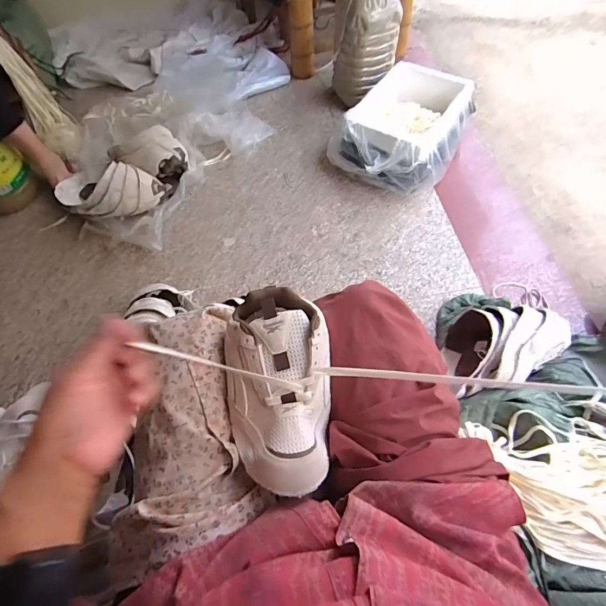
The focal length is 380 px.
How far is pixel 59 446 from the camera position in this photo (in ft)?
0.86

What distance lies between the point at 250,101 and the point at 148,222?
2.184ft

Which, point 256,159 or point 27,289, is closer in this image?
point 27,289

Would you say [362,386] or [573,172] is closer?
[362,386]

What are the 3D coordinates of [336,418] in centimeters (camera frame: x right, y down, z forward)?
(3.7, 12.7, 41.6)

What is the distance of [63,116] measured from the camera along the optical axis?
1.27 meters

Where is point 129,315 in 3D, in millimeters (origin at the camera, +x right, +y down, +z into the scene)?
(-382, 27, 833)

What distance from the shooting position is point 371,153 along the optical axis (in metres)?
1.07

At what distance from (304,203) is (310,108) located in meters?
0.48

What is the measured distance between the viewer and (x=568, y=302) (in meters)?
0.93

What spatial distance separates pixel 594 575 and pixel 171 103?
5.384ft

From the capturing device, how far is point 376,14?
3.641 ft

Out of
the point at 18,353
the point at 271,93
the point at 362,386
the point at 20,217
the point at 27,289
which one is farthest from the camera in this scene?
the point at 271,93

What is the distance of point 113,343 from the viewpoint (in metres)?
0.31

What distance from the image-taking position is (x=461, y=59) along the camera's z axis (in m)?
1.52

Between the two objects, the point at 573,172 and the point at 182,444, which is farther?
the point at 573,172

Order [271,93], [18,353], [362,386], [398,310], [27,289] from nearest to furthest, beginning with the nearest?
[362,386] < [398,310] < [18,353] < [27,289] < [271,93]

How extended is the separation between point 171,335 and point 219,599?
0.850ft

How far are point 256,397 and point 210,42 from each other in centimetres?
164.5

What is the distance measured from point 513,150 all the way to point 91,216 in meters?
1.33

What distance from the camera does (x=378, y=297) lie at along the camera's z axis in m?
0.46

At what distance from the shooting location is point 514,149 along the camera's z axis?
125.3cm

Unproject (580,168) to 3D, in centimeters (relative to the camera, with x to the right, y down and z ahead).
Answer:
(88.4, -42.8, 120.8)
